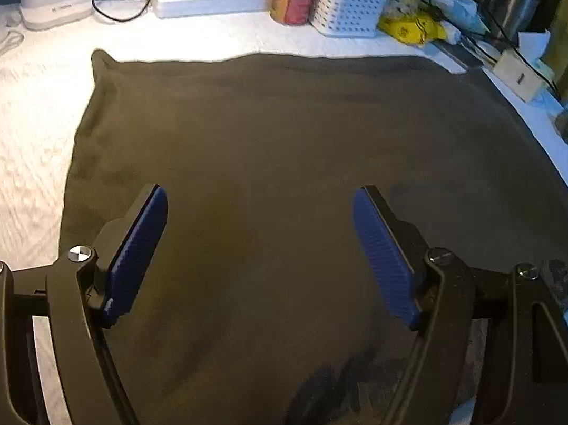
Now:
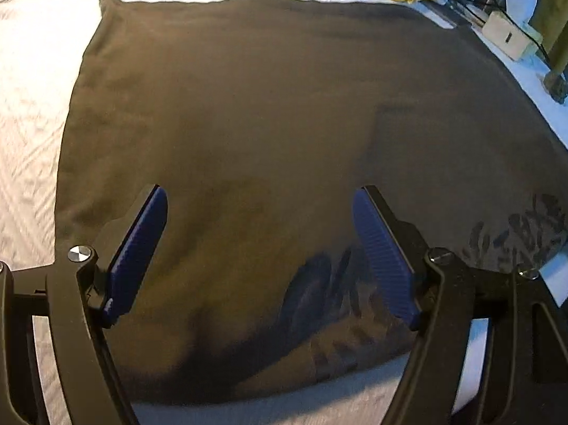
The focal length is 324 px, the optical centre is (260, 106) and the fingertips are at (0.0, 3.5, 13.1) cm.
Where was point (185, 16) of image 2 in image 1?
[184, 81]
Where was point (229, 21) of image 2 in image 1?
[231, 86]
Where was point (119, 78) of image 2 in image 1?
[114, 168]
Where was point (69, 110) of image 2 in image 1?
[64, 205]
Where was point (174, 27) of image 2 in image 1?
[172, 99]
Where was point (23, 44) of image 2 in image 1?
[13, 115]
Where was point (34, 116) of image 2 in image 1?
[29, 207]
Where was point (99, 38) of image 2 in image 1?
[93, 114]
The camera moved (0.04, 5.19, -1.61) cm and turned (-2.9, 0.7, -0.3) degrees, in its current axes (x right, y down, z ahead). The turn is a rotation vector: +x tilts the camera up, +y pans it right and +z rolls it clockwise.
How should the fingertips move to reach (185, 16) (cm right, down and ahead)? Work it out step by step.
Same point in image 1: (184, 81)
Lens distortion: too large to triangulate
Depth ≈ 29.9 cm
Right of the camera ≈ -7.3 cm
Down from the camera ≈ -8.8 cm
Offset = (right, down, depth) − fingertips = (-7.3, -8.8, 29.9) − (0.0, 3.5, 13.1) = (-7.3, -12.3, 16.8) cm
Between the fingers? no
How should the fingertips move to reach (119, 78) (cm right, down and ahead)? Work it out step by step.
Same point in image 1: (114, 168)
Lens distortion: too large to triangulate
Depth ≈ 21.8 cm
Right of the camera ≈ -10.2 cm
Down from the camera ≈ -2.1 cm
Offset = (right, down, depth) − fingertips = (-10.2, -2.1, 21.8) − (0.0, 3.5, 13.1) = (-10.2, -5.6, 8.7) cm
Between the fingers? no
